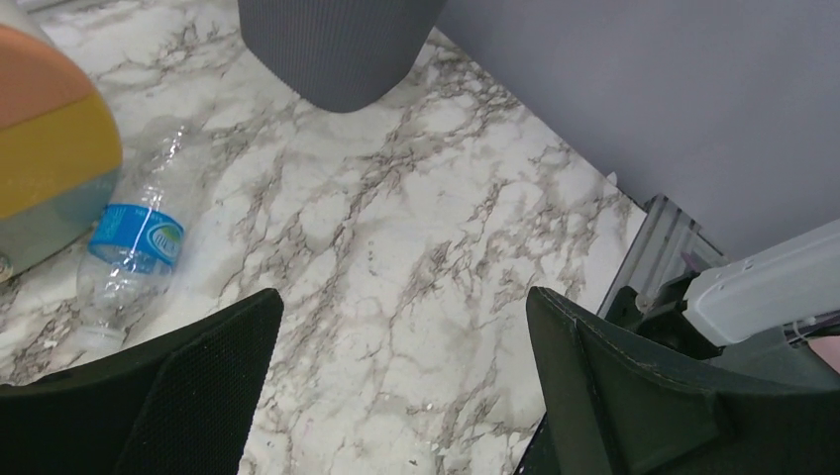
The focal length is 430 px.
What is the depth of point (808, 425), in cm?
4.6
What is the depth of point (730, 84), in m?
0.549
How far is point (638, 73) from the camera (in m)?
0.606
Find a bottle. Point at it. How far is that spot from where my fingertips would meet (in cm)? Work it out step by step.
Where the fingertips would meet: pixel (402, 296), depth ≈ 14.9 cm
Bottle: pixel (130, 259), depth ≈ 34.9 cm
Ahead = object depth - fingertip depth = 34.9 - 14.9 = 20.0 cm
Right of the fingertips ≈ -23.3 cm
Down from the fingertips ≈ -0.5 cm
Distance = √(ahead² + right² + down²) = √(20.0² + (-23.3)² + (-0.5)²) = 30.7 cm
